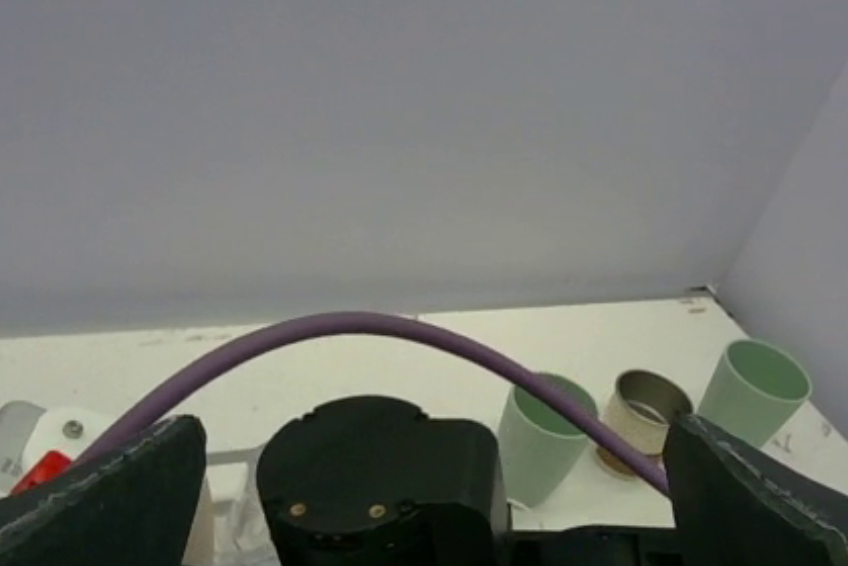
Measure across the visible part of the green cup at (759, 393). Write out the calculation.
Real span ≈ 7.8 cm
Edges: (716, 368), (793, 413)
Apparent span = √((793 − 716)² + (413 − 368)²) = 89 px
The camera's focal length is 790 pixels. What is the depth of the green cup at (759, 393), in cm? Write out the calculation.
Distance = focal length × real span ÷ apparent span = 790 × 7.8 ÷ 89 = 69.2 cm
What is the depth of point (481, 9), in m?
0.697
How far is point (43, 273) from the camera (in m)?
0.694
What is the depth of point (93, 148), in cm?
64.0
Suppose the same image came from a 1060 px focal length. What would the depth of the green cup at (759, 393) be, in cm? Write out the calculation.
Distance = focal length × real span ÷ apparent span = 1060 × 7.8 ÷ 89 = 92.9 cm
